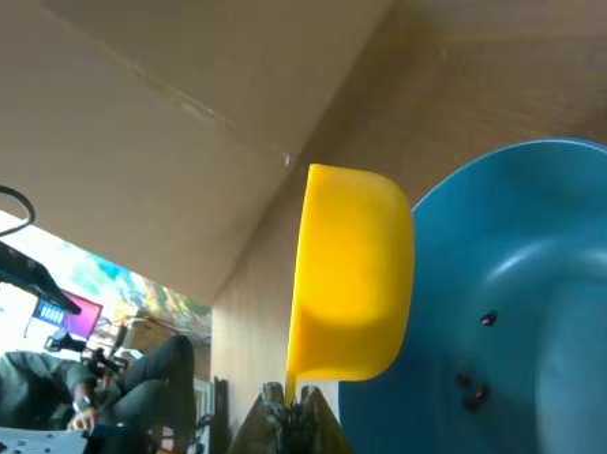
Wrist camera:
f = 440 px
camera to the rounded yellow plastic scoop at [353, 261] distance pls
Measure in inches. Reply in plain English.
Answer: The estimated depth of the rounded yellow plastic scoop at [353, 261] from the camera is 4.1 inches.
